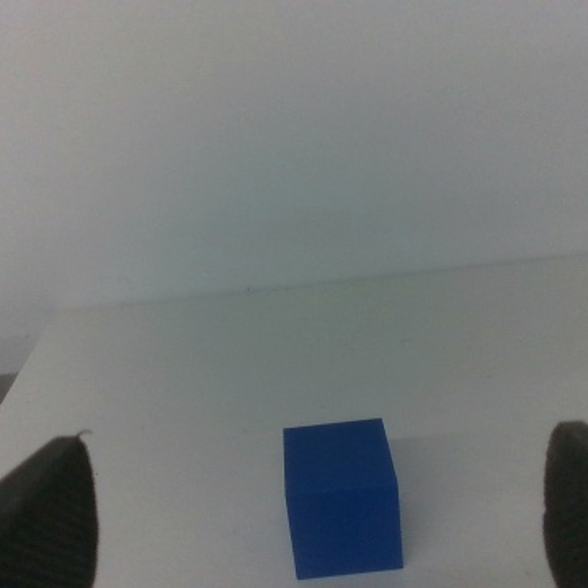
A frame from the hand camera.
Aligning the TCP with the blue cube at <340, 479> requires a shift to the right.
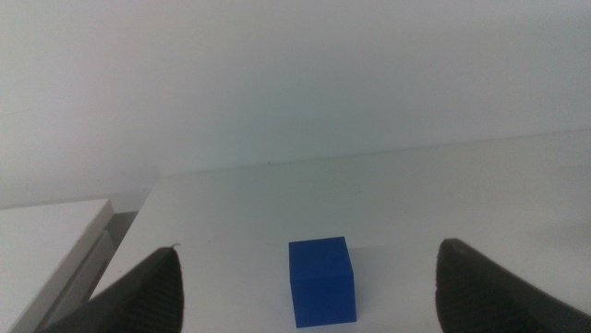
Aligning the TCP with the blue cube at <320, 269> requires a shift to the right.
